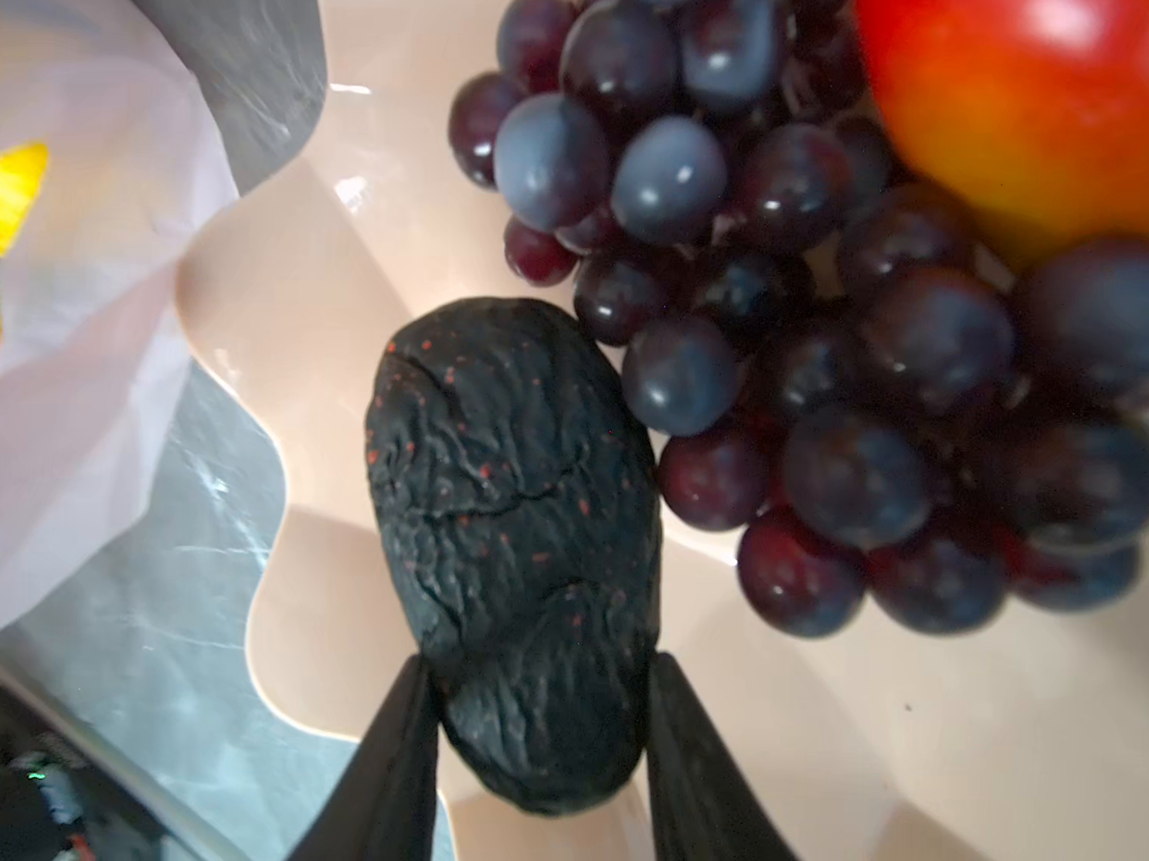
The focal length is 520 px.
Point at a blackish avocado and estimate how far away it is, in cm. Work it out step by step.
Location: (507, 444)
Opposite edges: (395, 584), (659, 524)
Apparent size = sqrt((659 - 395)**2 + (584 - 524)**2) = 271 px
Actual size ~ 4.5 cm
Distance = focal length * actual size / apparent size = 520 * 4.5 / 271 = 8.6 cm
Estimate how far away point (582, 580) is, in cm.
8.2
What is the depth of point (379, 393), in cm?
8.8
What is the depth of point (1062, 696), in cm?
10.5
